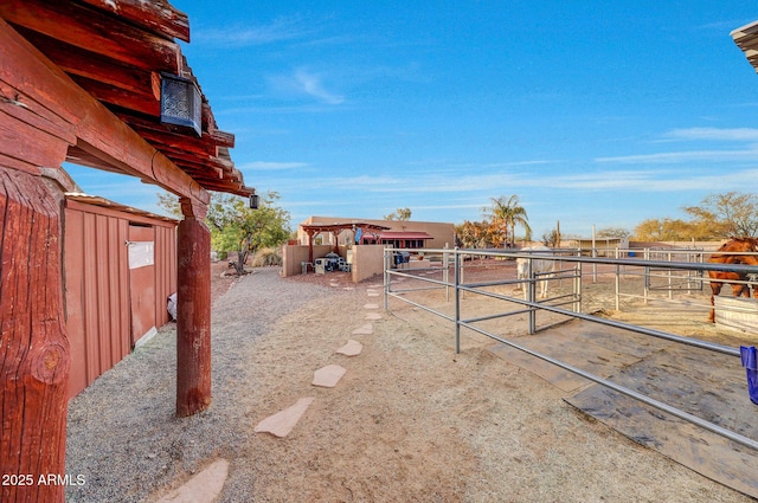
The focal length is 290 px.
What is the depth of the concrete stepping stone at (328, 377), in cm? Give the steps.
Edge pixels: (313, 374), (344, 374)
Actual span ≈ 30.3 cm
Apparent span = 344 - 313 = 31 px
Distance = focal length * actual span / apparent span = 290 * 30.3 / 31 = 283.5 cm
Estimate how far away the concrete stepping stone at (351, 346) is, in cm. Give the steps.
Edge pixels: (336, 350), (362, 350)
Actual span ≈ 31.2 cm
Apparent span = 362 - 336 = 26 px
Distance = focal length * actual span / apparent span = 290 * 31.2 / 26 = 348.0 cm
